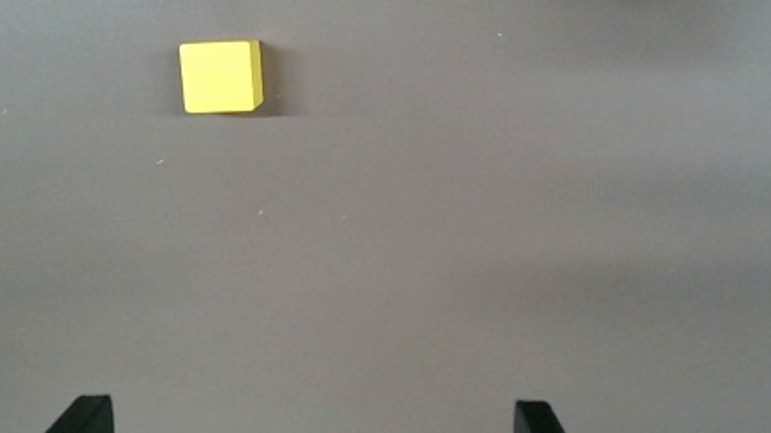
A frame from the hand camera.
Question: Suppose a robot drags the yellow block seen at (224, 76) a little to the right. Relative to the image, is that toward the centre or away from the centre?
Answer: Toward the centre

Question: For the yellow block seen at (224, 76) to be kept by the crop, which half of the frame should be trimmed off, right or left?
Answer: Right

